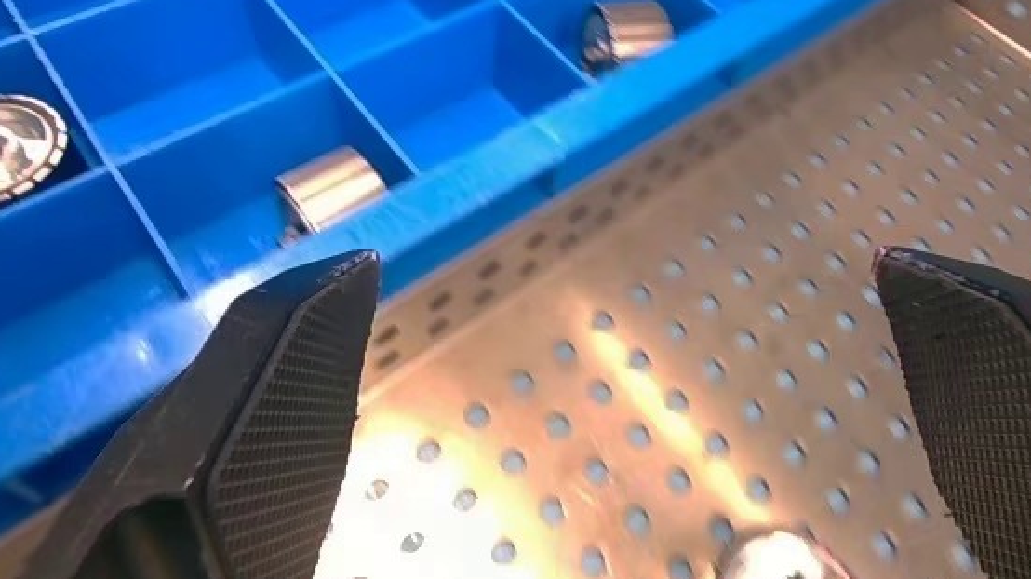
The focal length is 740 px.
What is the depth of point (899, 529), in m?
0.20
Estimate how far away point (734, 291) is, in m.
0.23
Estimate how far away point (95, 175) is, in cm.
17.2
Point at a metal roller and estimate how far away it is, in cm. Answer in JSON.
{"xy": [322, 190], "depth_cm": 18.4}
